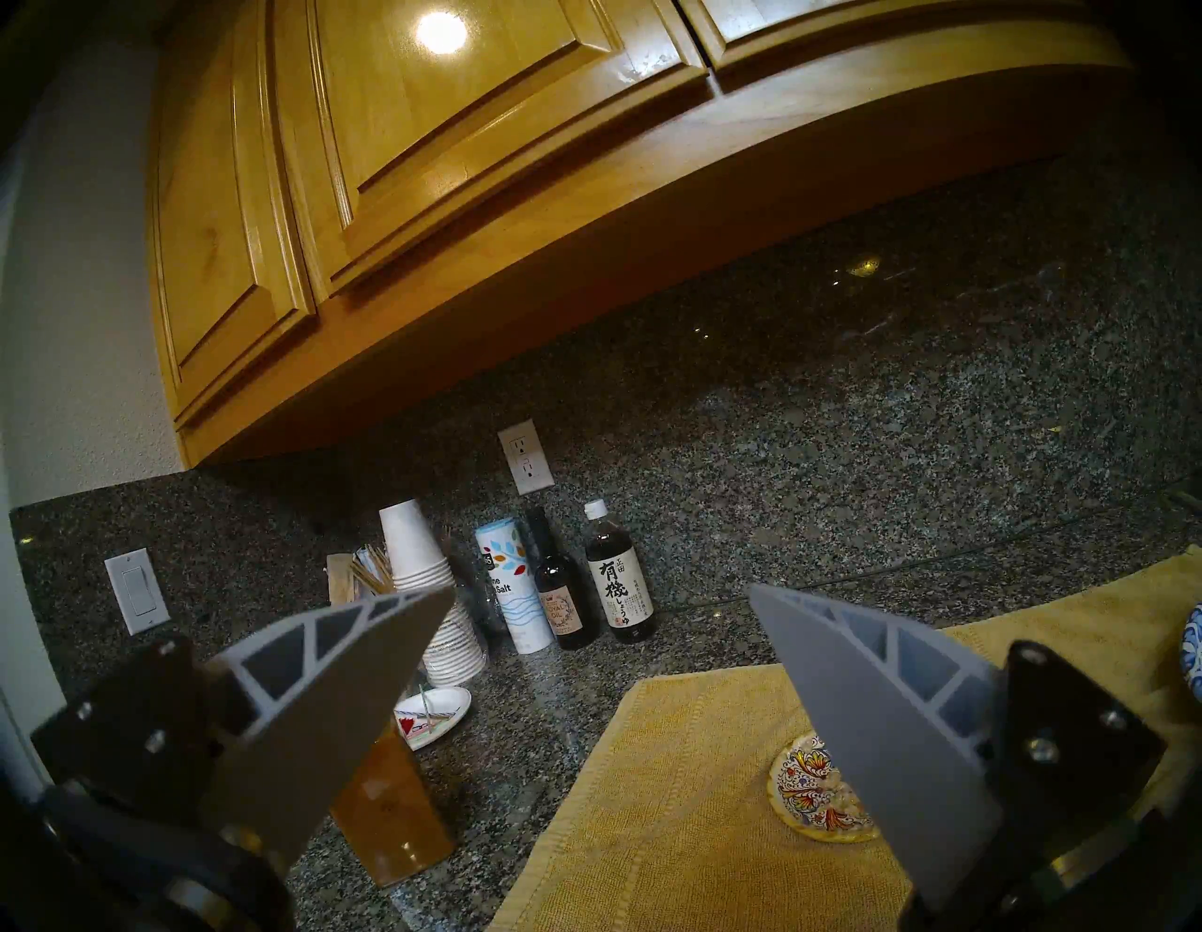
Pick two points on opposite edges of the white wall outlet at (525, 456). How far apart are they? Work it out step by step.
Real size: about 11.1 cm
Edge pixels: (514, 425), (537, 489)
Size in the image = sqrt((537 - 514)^2 + (489 - 425)^2) = 68 px
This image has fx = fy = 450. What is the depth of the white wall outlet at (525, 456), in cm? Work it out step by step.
Depth = focal length * real size / size in the image = 450 * 11.1 / 68 = 73.5 cm
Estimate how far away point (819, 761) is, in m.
0.301
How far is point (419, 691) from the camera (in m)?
0.643
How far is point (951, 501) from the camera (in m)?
0.536
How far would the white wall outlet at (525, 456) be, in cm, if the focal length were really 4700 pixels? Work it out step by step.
Depth = focal length * real size / size in the image = 4700 * 11.1 / 68 = 767.2 cm
